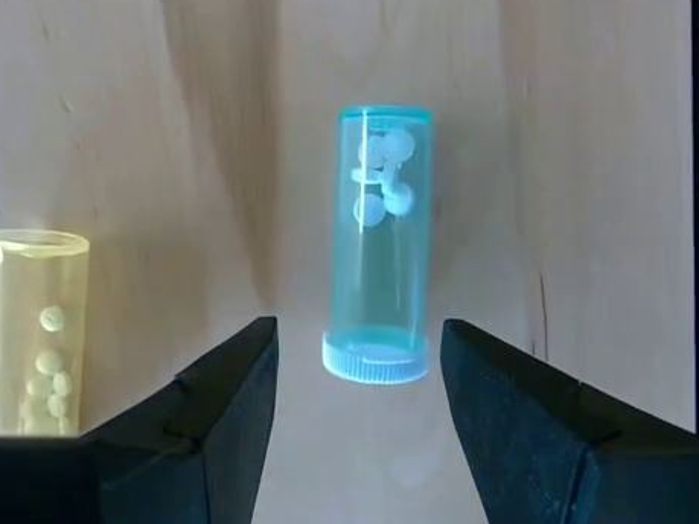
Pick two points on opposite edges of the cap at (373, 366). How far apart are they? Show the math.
Real size: about 1.1 cm
Edge pixels: (371, 385), (377, 338)
Size in pixels = sqrt((377 - 371)^2 + (385 - 338)^2) = 47 px
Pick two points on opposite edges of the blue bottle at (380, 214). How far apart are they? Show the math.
Real size: about 6.1 cm
Edge pixels: (374, 383), (384, 106)
Size in pixels = sqrt((384 - 374)^2 + (383 - 106)^2) = 277 px
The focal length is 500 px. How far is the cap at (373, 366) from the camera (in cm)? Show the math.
Depth = focal length * real size / size in pixels = 500 * 1.1 / 47 = 11.7 cm
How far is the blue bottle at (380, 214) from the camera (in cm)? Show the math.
Depth = focal length * real size / size in pixels = 500 * 6.1 / 277 = 11.0 cm
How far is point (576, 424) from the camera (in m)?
0.063
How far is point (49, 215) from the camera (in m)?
0.128
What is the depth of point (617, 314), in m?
0.146
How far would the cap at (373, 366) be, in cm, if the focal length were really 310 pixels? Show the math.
Depth = focal length * real size / size in pixels = 310 * 1.1 / 47 = 7.3 cm
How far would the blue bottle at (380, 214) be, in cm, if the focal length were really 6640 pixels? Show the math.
Depth = focal length * real size / size in pixels = 6640 * 6.1 / 277 = 146.2 cm
